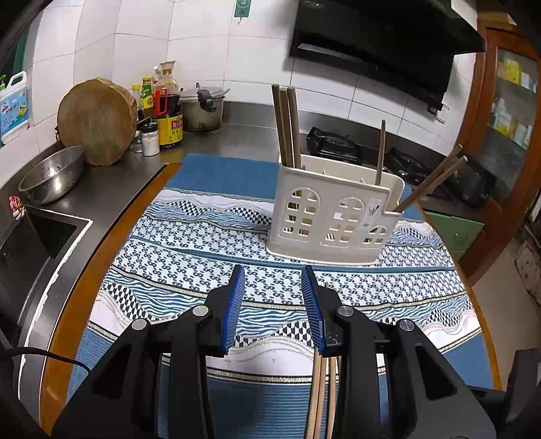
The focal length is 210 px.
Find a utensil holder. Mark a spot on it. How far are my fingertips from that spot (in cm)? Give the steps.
Where the fingertips would meet: at (272, 272), depth ≈ 13.1 cm
Utensil holder: at (331, 216), depth ≈ 26.5 cm
Forward = object depth - fingertip depth = 26.5 - 13.1 = 13.4 cm
Right of the fingertips ≈ 7.7 cm
Down from the fingertips ≈ -3.7 cm
Straight-line distance = √(forward² + right² + down²) = √(13.4² + 7.7² + (-3.7)²) = 15.9 cm
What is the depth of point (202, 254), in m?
0.30
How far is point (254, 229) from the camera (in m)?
0.36
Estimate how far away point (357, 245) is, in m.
0.30
